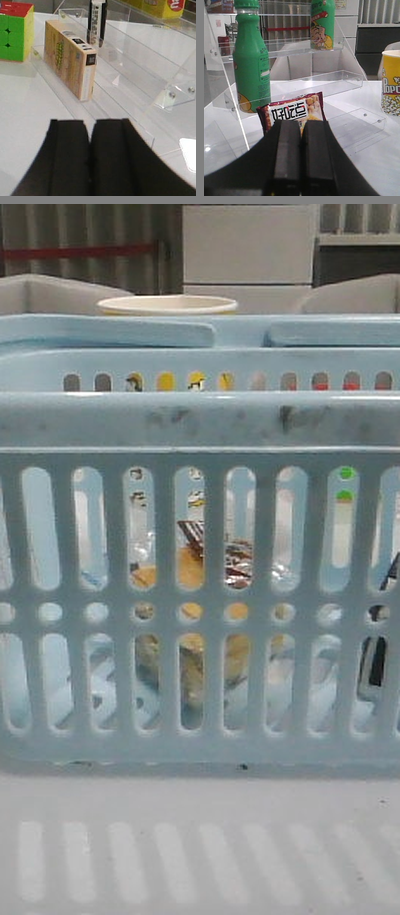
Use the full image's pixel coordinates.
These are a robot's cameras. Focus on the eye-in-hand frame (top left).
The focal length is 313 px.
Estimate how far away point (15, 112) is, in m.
0.454
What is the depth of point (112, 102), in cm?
50.4
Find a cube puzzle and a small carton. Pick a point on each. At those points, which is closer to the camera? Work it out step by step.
Cube puzzle: pixel (7, 30), depth ≈ 57.2 cm
Small carton: pixel (69, 58), depth ≈ 49.9 cm
Depths: 49.9 < 57.2
Closer to the camera: small carton
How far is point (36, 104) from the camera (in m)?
0.477
